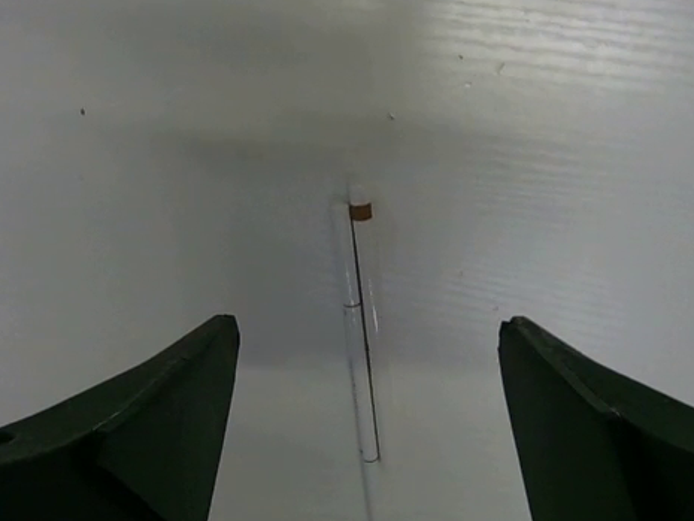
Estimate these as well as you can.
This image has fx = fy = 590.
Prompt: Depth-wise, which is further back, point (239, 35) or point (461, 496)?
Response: Point (461, 496)

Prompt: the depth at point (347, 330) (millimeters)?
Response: 236 mm

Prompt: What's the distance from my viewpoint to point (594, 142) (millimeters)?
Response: 203 mm

